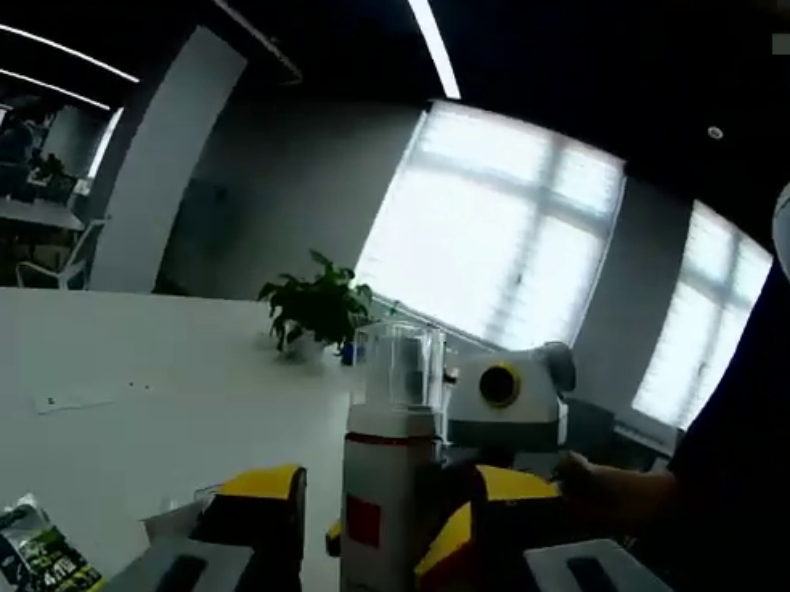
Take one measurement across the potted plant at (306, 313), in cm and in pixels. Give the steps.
Real span ≈ 31.8 cm
Edge pixels: (275, 336), (351, 282)
Span in pixels = √((351 - 275)² + (336 - 282)²) = 93 px
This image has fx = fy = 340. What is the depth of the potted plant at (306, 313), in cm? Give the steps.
Depth = focal length × real span / span in pixels = 340 × 31.8 / 93 = 116.3 cm
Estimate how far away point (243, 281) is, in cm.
310.4
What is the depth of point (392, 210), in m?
2.690
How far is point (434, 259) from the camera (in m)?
2.589
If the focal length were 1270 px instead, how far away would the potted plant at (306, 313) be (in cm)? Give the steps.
Depth = focal length × real span / span in pixels = 1270 × 31.8 / 93 = 434.3 cm
